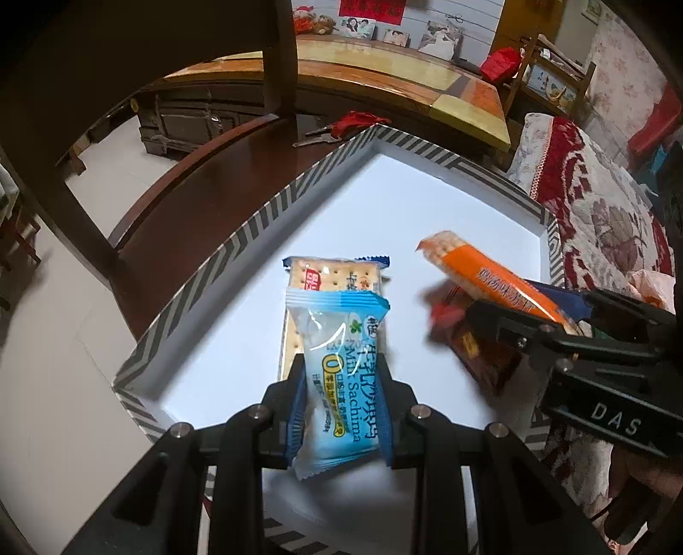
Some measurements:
The light blue sachima packet at pixel (342, 367) or point (437, 398), which one's closer?
=> The light blue sachima packet at pixel (342, 367)
Between the dark red snack at pixel (478, 350) and the wooden table at pixel (384, 86), which is nearer the lens?
=> The dark red snack
does the camera sit more than 40 cm from point (247, 97)
=> Yes
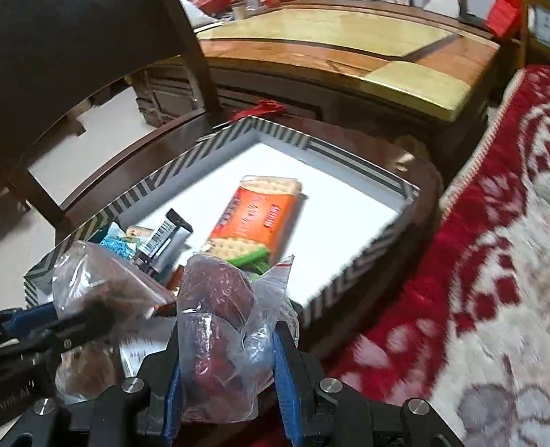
Point (83, 317) or point (41, 344), which one's closer?
=> Point (41, 344)
Between point (147, 262) and point (41, 76), which is nearer the lens?
=> Point (147, 262)
does the camera sit more than 40 cm from point (388, 293)
=> No
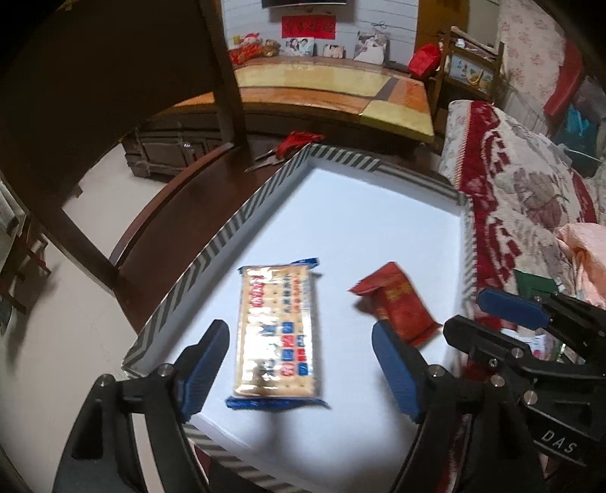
Point (252, 400) or point (190, 199), which one's closer?
=> Point (252, 400)
Between the cracker packet at pixel (276, 334) and point (241, 209), which is nearer the lens?
=> The cracker packet at pixel (276, 334)
does the camera sit more than 9 cm from the striped-rim tray at pixel (212, 250)
=> Yes
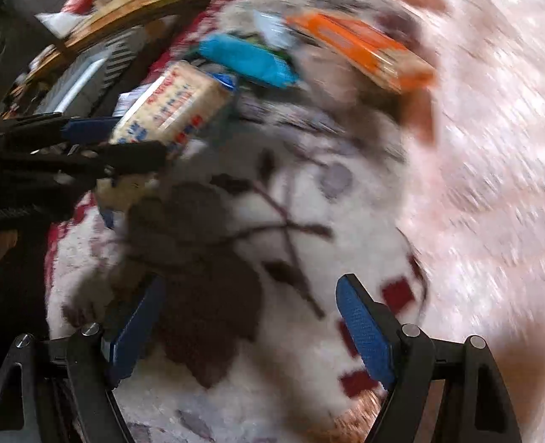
Point (50, 67) or the plush floral rug at pixel (236, 258), which one's closer?
=> The plush floral rug at pixel (236, 258)
does the camera sit more than 20 cm from point (350, 262)
=> No
